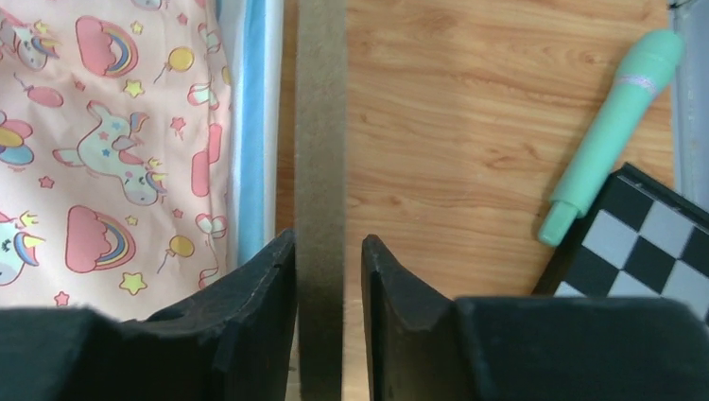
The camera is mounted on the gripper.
- Tell me the distance from the viewpoint to the mattress near (x=257, y=107).
- 27.6 cm
- What's the distance from my viewpoint to the surface at (x=521, y=113)?
- 39.4 cm
- Could you estimate how far the surface at (x=493, y=10) is from the camera?
- 41.7 cm
